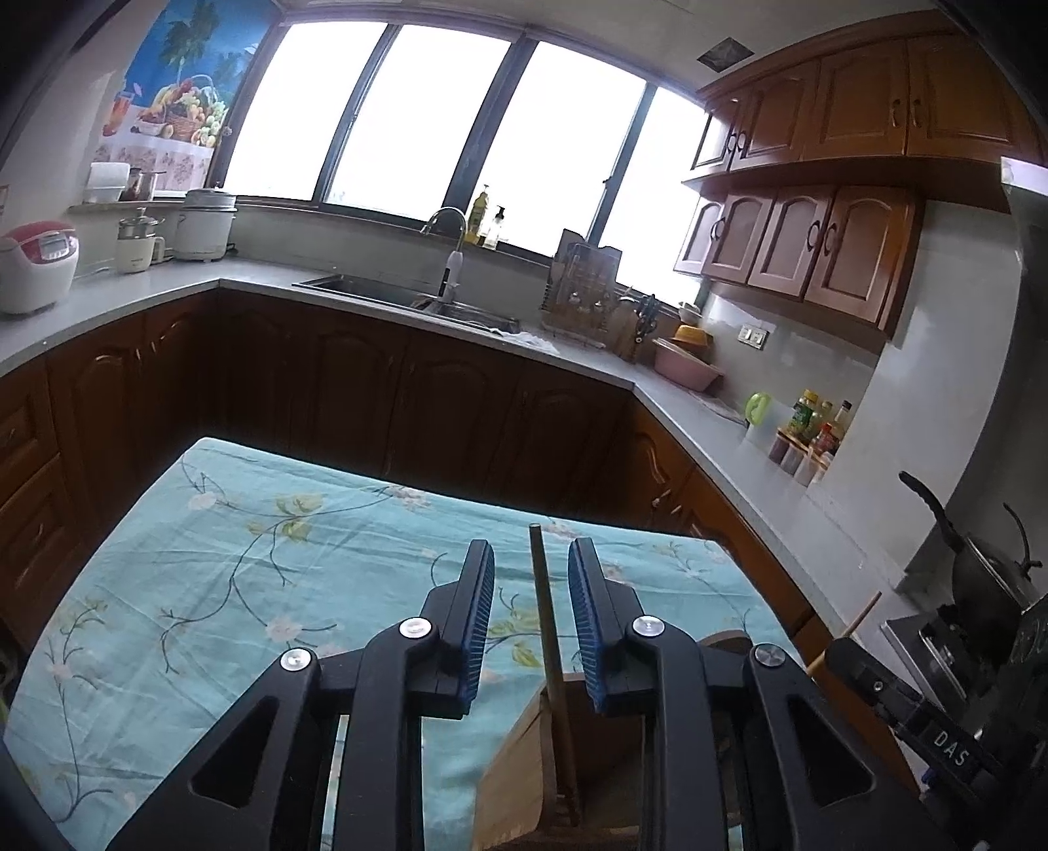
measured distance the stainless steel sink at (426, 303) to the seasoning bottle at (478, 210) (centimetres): 48.2
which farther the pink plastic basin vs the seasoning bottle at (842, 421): pink plastic basin
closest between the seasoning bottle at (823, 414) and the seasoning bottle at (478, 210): seasoning bottle at (823, 414)
